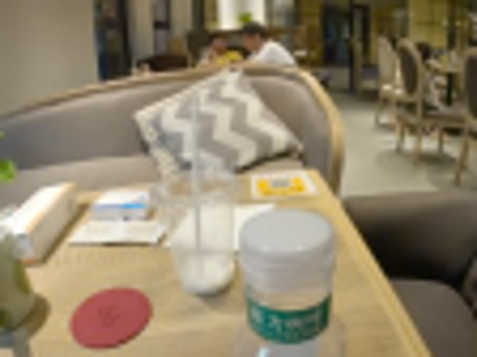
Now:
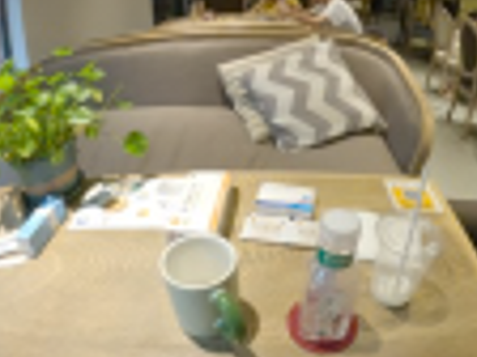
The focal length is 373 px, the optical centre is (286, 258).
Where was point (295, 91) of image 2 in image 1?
[202, 124]
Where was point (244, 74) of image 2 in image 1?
[156, 115]
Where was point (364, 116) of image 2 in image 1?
[275, 140]
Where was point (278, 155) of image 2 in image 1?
hidden
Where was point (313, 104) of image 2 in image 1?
[219, 133]
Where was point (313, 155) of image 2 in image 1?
hidden
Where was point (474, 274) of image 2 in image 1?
[344, 248]
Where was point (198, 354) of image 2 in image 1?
out of view
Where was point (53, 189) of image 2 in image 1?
out of view
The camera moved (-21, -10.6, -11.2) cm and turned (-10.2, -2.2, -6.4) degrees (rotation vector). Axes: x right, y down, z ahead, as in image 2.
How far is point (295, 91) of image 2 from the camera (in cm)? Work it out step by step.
Same point in image 1: (202, 124)
Lens distortion: too large to triangulate
Depth: about 121.6 cm
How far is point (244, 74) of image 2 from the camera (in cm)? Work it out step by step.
Same point in image 1: (156, 115)
Lens distortion: too large to triangulate
Depth: about 127.1 cm
